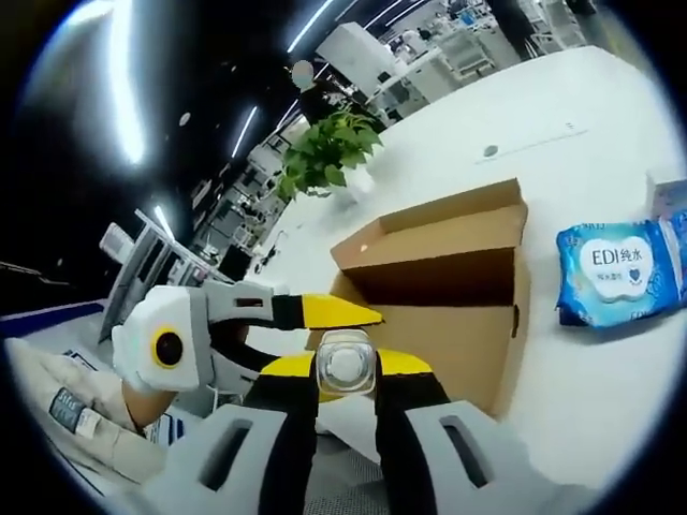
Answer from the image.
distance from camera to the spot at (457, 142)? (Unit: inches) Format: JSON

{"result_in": 19.5}

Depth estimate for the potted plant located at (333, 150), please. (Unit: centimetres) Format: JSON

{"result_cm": 60.9}

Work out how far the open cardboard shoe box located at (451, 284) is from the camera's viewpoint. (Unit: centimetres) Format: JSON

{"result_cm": 27.3}

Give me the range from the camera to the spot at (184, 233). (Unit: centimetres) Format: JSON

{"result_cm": 518.6}

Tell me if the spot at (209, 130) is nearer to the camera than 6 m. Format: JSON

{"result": true}

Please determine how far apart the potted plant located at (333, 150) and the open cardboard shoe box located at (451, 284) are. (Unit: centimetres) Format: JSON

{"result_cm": 50.9}

